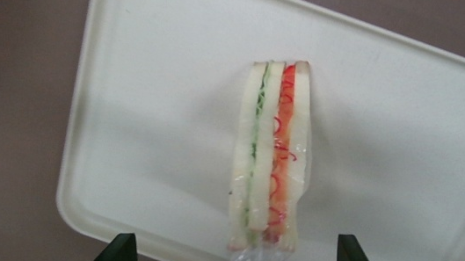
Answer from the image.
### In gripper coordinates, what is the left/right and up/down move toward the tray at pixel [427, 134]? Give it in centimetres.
14.9 cm right / 2.8 cm up.

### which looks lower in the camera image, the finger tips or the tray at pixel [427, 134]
The finger tips.

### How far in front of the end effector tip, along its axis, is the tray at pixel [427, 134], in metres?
0.128 m.

